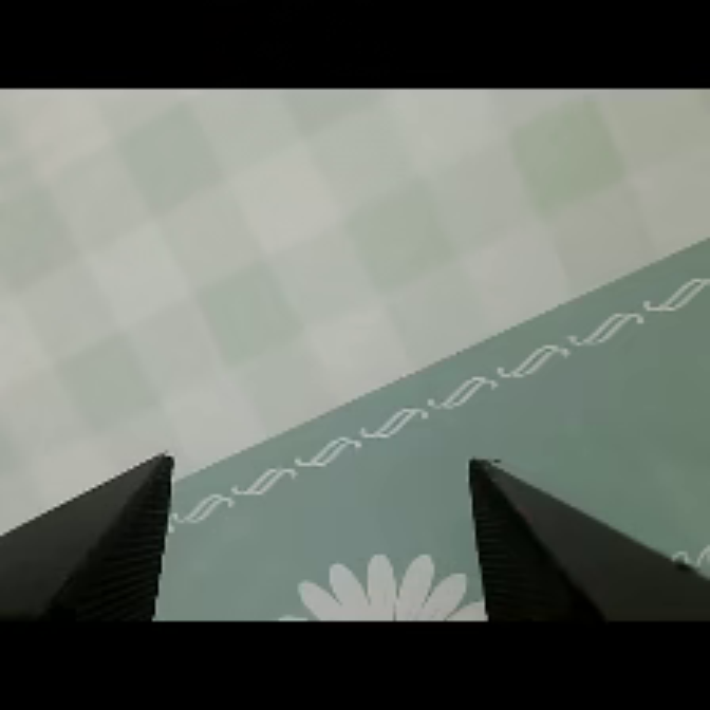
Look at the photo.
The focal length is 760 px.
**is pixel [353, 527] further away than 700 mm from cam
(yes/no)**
no

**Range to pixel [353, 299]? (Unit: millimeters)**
349 mm

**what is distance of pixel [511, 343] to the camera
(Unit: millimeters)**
347 mm

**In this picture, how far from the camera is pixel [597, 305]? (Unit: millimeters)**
339 mm

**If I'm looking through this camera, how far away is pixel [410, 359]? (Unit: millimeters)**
353 mm

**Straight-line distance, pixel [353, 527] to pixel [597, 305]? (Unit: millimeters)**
155 mm

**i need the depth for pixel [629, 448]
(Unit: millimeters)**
351 mm

